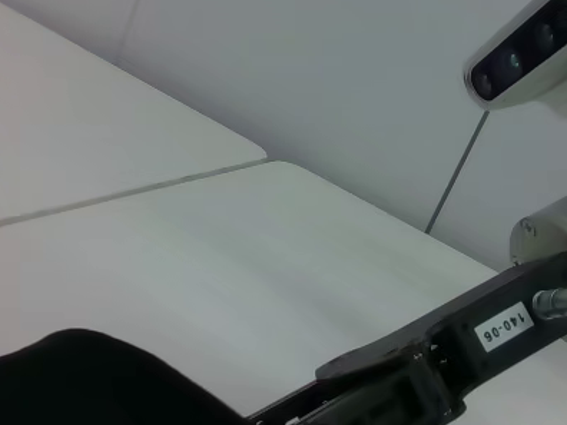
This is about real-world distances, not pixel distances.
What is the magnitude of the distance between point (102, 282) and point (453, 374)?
23.3 cm

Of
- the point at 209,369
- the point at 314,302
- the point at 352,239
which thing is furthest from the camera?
the point at 352,239

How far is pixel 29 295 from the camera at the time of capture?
0.46 meters

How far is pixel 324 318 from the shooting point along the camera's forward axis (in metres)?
0.57

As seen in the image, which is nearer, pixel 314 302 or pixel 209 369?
pixel 209 369

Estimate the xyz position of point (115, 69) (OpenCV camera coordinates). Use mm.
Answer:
(-178, -152, 925)

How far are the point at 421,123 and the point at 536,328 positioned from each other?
19.99 inches

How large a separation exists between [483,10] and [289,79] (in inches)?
7.89

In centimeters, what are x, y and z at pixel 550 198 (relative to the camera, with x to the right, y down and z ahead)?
(24.7, -1.3, 81.0)

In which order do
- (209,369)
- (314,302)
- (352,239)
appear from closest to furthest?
(209,369)
(314,302)
(352,239)

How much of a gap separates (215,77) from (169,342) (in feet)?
1.61

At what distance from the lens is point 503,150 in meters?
0.82

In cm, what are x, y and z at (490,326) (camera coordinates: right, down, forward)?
(8.1, 4.5, 34.5)

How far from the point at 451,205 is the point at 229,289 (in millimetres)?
353

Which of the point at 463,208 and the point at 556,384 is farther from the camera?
the point at 463,208

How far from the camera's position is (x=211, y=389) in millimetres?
444

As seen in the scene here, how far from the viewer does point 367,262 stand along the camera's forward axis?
0.70 meters

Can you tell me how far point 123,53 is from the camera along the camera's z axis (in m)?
0.94

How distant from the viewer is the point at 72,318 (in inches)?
17.82

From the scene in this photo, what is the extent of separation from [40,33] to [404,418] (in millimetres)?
724

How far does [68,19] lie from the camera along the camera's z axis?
0.96 meters

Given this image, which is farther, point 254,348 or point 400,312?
point 400,312

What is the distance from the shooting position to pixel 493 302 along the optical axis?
0.35 metres
